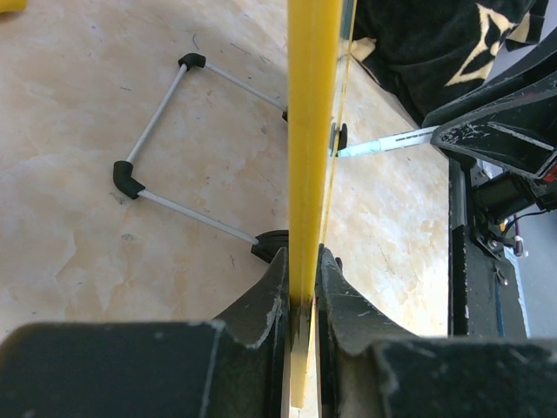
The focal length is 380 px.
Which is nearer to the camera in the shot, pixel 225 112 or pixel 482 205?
pixel 225 112

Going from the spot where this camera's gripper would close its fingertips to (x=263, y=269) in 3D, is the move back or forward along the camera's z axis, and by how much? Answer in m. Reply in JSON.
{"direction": "forward", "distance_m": 0.122}

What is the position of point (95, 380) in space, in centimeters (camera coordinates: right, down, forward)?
(-1.5, 1.4, 3.2)

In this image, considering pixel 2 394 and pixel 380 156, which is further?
pixel 380 156

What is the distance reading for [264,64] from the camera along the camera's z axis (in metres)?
0.401

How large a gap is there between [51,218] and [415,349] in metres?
0.218

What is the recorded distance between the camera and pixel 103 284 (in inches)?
8.10

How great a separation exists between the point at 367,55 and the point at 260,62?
0.229 meters

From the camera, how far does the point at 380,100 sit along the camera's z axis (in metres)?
0.542

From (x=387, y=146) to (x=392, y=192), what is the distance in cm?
19.3

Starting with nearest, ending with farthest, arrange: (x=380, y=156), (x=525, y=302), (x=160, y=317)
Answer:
(x=160, y=317) < (x=380, y=156) < (x=525, y=302)

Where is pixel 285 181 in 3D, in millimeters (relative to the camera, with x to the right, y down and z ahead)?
(7, -24, 330)

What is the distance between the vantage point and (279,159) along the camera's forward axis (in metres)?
0.340

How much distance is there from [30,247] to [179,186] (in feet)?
0.314

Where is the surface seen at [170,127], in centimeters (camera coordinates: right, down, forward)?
(-8.0, -6.0, 28.4)

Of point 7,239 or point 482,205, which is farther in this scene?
point 482,205

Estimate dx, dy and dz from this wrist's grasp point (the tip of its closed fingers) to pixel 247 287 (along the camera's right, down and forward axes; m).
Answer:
(-0.030, 0.034, 0.107)

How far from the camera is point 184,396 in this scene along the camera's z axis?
3.1cm

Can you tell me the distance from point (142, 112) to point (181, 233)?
9.6cm

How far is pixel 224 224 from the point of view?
0.883 ft

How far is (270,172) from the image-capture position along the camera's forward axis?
32.3cm

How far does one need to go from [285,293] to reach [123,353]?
0.076 meters

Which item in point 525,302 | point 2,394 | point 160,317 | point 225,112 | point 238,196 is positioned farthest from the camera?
point 525,302

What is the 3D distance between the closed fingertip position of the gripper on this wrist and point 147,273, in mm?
114

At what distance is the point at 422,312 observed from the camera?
1.175ft

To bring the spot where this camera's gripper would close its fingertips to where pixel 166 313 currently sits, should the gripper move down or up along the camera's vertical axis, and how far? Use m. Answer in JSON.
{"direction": "down", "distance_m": 0.040}

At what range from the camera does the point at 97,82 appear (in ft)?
0.870
